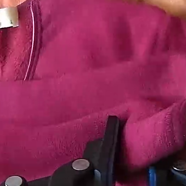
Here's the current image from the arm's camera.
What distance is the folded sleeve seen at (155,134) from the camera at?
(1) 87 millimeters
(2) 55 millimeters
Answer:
1
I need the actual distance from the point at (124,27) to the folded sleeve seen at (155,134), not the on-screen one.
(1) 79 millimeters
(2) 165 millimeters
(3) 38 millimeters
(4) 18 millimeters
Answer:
1
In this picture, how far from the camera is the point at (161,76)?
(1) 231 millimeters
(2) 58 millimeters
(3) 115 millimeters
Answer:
3
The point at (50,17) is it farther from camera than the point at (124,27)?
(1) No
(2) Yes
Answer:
2
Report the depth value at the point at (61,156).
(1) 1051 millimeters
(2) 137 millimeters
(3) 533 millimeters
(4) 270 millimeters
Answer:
2
